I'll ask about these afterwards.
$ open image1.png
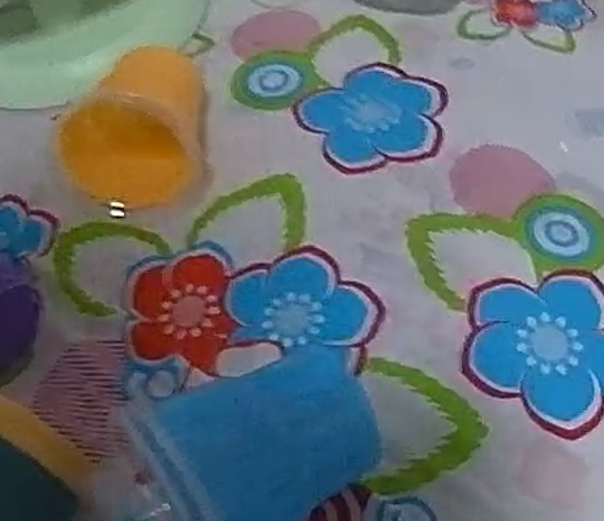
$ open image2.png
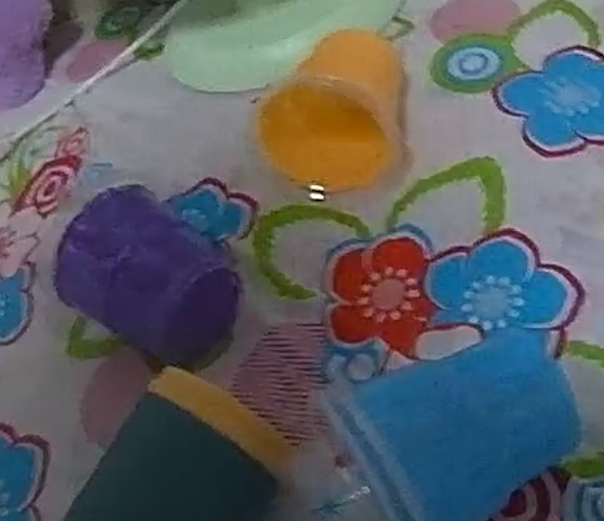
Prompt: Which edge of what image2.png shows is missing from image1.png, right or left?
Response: left

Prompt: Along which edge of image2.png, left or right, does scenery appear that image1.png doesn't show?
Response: left

